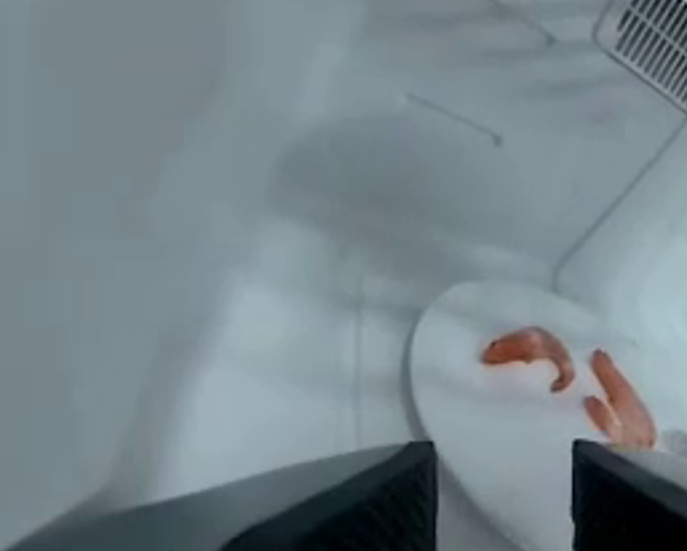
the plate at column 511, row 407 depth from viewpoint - 147mm.
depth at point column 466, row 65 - 179mm.
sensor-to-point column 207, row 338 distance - 137mm.
